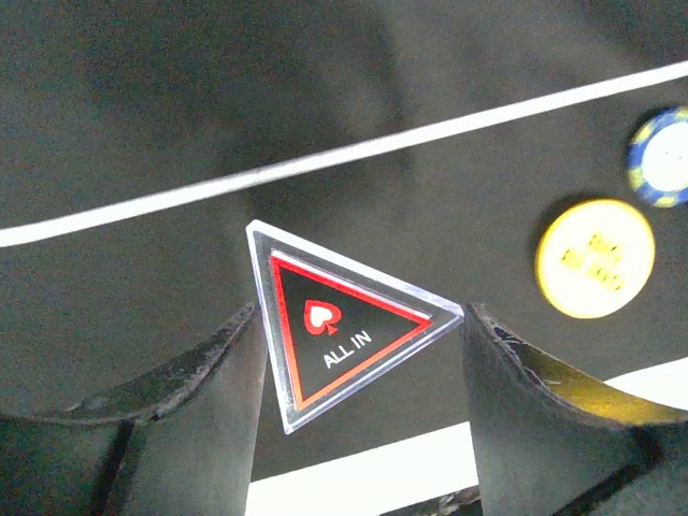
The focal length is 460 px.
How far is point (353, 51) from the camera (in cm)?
17.7
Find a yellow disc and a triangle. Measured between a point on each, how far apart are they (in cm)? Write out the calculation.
Yellow disc: at (595, 252), depth ≈ 19.9 cm
Triangle: at (350, 319), depth ≈ 14.4 cm
Difference across the image ≈ 10.5 cm
Depth difference = 19.9 - 14.4 = 5.5 cm
Straight-line distance = √(difference across the image² + depth difference²) = √(10.5² + 5.5²) = 11.9 cm
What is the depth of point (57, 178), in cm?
17.4
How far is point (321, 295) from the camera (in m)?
0.141
